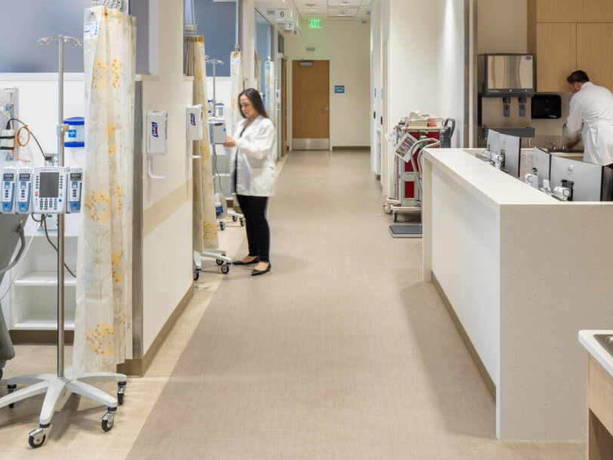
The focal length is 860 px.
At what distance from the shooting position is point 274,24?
1700 centimetres

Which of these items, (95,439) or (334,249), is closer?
(95,439)

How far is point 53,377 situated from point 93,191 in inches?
33.6

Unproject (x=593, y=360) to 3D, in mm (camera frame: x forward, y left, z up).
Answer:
(2232, -720, -328)

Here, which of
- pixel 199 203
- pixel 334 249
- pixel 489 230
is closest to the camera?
pixel 489 230

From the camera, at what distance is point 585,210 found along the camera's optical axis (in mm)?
3377

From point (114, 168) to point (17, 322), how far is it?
1.55 m

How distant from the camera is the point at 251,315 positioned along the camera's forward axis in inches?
220

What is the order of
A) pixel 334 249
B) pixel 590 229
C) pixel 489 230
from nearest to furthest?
1. pixel 590 229
2. pixel 489 230
3. pixel 334 249

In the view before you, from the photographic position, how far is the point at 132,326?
4272 mm

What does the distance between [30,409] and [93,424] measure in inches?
13.6

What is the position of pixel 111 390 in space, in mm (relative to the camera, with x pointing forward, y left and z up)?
(4087, 940, -772)

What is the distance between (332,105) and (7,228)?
1799 cm

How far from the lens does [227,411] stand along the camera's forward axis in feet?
12.5

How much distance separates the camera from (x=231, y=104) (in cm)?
1001

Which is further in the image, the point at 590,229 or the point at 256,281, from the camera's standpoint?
the point at 256,281

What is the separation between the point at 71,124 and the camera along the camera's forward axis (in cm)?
471

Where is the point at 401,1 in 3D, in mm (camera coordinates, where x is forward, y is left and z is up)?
(10736, -1166, 2812)

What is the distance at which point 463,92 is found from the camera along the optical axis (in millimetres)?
8678

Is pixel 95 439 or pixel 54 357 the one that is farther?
pixel 54 357

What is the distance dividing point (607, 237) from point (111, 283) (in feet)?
6.80

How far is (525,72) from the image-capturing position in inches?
333

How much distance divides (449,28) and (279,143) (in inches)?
354
